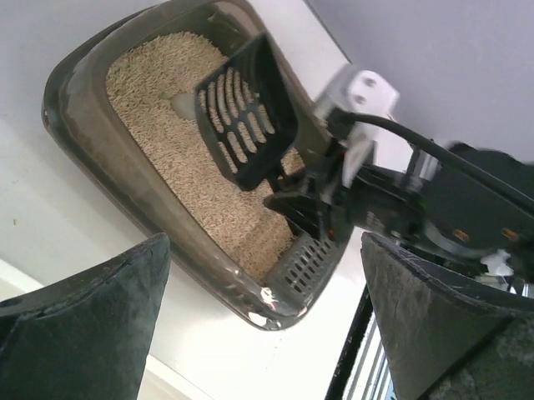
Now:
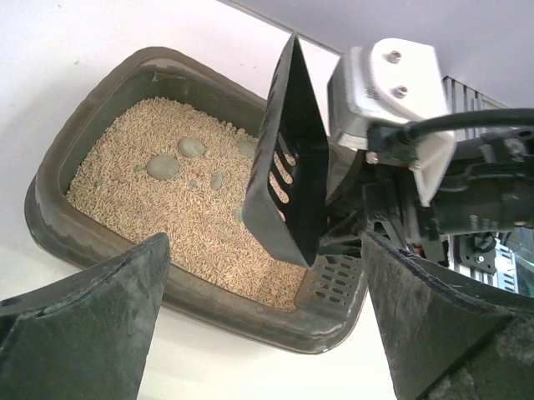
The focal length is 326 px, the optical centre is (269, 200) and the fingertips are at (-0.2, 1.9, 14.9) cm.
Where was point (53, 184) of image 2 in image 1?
[102, 77]
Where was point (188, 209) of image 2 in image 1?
[195, 156]
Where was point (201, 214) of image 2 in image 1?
[205, 166]
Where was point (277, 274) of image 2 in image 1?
[249, 248]
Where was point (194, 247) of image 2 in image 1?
[189, 194]
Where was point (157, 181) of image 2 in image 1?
[177, 117]
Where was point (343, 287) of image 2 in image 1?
[307, 280]
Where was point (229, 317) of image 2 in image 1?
[206, 271]
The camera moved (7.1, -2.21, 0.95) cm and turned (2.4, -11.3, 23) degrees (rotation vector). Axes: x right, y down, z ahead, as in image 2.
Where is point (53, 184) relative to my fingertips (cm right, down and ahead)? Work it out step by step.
Match in image 1: (102, 77)
Lens distortion: small
With the camera's turn undone = (102, 77) rotated by (-2.4, 11.3, -23) degrees = (149, 157)
Disparity in x = 149 - 53 = 96 px
Pixels from centre = 149 - 269 = -120 px
Depth = (focal length * move right - pixels from centre * move ahead) / disparity = (326 * 7.1 - (-120) * 0.95) / 96 = (2314.6 - (-114)) / 96 = 2428.6 / 96 = 25.3 cm
Right of the camera ~ -17.0 cm
Down from the camera ~ -1.3 cm
From the fingertips = (right, down, depth) - fingertips = (-17.0, -1.3, 25.3) - (-0.2, 1.9, 14.9) = (-16.8, -3.2, 10.4) cm
Between the fingers? no
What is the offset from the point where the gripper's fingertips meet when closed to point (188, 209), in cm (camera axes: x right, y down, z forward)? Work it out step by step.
Match in image 1: (195, 156)
Lens distortion: small
With the camera's turn undone = (195, 156) rotated by (-2.4, 11.3, -23) degrees = (251, 189)
Disparity in x = 251 - 188 = 63 px
Pixels from centre = 251 - 269 = -18 px
Depth = (focal length * move right - pixels from centre * move ahead) / disparity = (326 * 7.1 - (-18) * 0.95) / 63 = (2314.6 - (-17.1)) / 63 = 2331.7 / 63 = 37.0 cm
Right of the camera = (x - centre x) * depth / focal length = (188 - 269) * 37.0 / 326 = -9.2 cm
Down from the camera = (y - centre y) * depth / focal length = (209 - 200) * 37.0 / 326 = 1.0 cm
From the fingertips = (right, down, depth) - fingertips = (-9.2, 1.0, 37.0) - (-0.2, 1.9, 14.9) = (-9.0, -0.9, 22.1) cm
Between the fingers? no
